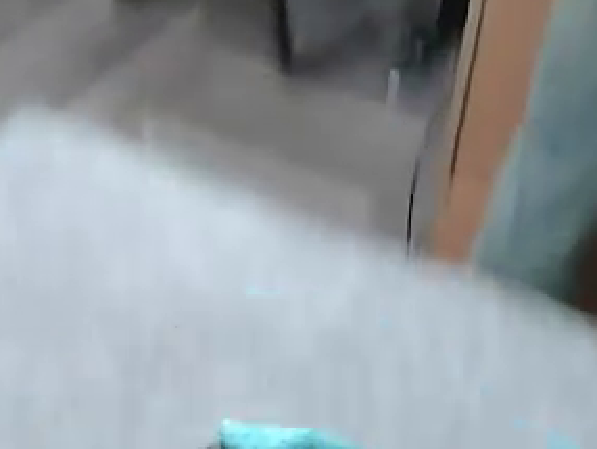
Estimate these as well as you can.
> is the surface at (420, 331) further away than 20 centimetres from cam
Yes.
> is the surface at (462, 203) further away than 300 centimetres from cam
No.
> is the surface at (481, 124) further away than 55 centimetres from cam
Yes.
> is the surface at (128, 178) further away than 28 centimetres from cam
Yes.
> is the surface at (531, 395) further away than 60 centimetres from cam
No.
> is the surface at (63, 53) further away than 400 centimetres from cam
No.
